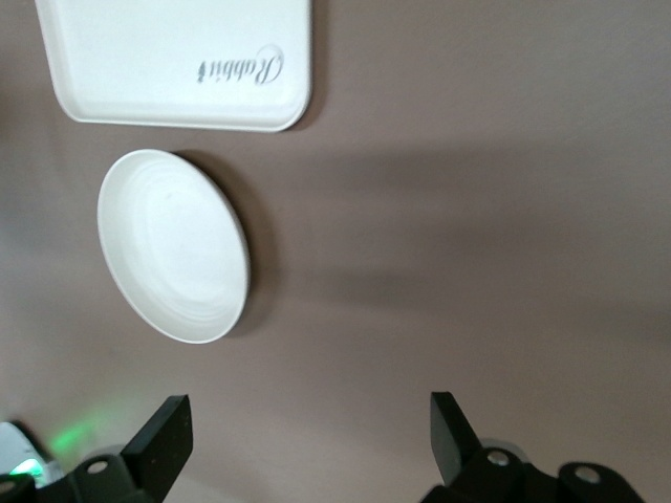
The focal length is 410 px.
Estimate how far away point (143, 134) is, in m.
0.400
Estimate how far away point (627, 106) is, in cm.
22.1
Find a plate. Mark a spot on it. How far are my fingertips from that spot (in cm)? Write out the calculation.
Where the fingertips would meet: at (311, 400), depth ≈ 16.4 cm
Plate: at (173, 245), depth ≈ 42.4 cm
Forward = object depth - fingertip depth = 42.4 - 16.4 = 26.0 cm
Right of the fingertips ≈ -16.2 cm
Down from the fingertips ≈ -6.8 cm
Total distance = √(forward² + right² + down²) = √(26.0² + (-16.2)² + (-6.8)²) = 31.4 cm
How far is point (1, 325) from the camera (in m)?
0.701
